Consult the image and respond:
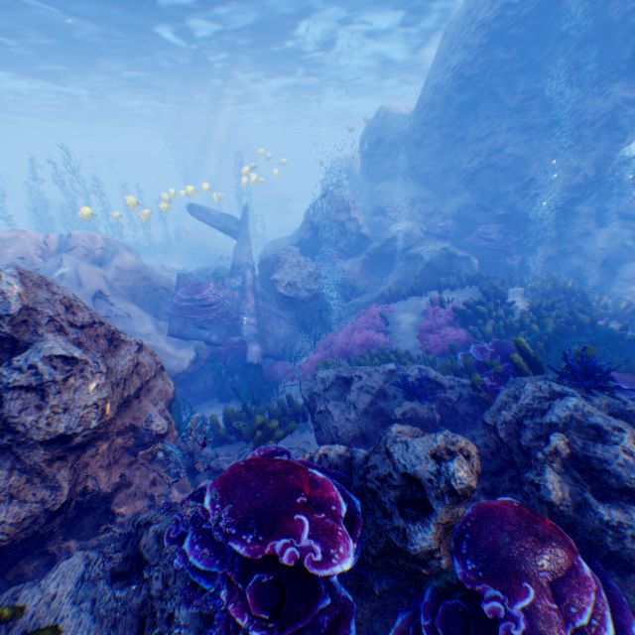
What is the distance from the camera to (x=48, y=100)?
94.9 ft

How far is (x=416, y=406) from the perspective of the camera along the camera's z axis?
4.86 meters

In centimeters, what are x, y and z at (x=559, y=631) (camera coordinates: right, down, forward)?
(147, 191, 193)

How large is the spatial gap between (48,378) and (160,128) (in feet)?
164

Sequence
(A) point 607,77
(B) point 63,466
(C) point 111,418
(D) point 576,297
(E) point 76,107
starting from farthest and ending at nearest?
(E) point 76,107, (A) point 607,77, (D) point 576,297, (C) point 111,418, (B) point 63,466

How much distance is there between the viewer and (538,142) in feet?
40.5

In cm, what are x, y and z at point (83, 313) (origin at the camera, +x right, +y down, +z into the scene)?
(-260, -5, 354)

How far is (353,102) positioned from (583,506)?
43561mm

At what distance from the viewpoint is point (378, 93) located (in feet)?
109

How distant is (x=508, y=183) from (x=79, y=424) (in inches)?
628

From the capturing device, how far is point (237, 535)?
6.57ft

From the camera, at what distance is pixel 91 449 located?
338 cm

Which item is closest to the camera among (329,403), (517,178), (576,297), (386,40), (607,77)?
(329,403)

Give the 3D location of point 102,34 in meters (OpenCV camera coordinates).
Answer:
(-11.32, -14.93, 16.73)

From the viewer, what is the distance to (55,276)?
8148mm

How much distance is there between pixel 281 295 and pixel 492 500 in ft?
32.3

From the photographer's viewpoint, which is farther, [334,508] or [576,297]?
[576,297]

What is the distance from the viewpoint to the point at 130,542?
2.78 meters

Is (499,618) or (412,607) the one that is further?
(412,607)

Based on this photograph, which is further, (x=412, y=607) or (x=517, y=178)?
(x=517, y=178)

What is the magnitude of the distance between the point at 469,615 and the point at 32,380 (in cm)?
385

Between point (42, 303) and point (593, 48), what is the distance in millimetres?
16579

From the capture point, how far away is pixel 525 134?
494 inches
